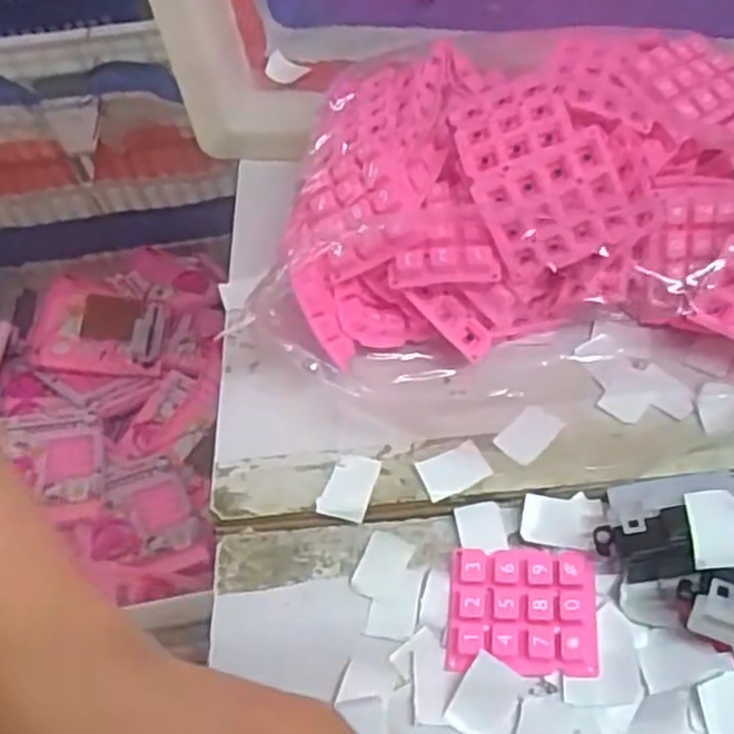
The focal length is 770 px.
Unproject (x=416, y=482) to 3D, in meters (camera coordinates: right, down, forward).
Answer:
(0.022, 0.051, 0.336)

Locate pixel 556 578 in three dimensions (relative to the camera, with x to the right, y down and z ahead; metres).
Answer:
(0.078, 0.087, 0.305)

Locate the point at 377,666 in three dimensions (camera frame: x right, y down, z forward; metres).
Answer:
(0.005, 0.121, 0.307)

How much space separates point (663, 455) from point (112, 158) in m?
1.075

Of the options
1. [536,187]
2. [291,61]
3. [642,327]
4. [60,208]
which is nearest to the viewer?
[536,187]

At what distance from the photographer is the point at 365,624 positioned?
319mm

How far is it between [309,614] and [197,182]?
1.031 metres

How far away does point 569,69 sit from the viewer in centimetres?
37.8

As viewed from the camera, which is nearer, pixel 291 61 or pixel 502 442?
pixel 502 442

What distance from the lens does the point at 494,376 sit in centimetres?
36.8

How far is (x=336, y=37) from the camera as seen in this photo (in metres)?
0.522

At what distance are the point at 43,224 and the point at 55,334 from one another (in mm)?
250

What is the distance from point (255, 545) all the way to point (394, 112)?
0.214 metres

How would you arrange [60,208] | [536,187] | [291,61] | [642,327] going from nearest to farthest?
[536,187] < [642,327] < [291,61] < [60,208]

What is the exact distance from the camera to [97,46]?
1071mm

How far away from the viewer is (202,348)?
1.158 metres

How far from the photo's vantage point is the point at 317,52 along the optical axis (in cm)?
51.7

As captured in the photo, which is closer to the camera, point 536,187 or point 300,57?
point 536,187

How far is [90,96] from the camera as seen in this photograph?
1129mm

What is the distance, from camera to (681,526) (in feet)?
0.942

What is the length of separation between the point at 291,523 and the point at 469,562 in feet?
0.262

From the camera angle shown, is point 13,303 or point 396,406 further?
point 13,303

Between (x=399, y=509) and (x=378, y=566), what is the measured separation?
2.6 centimetres
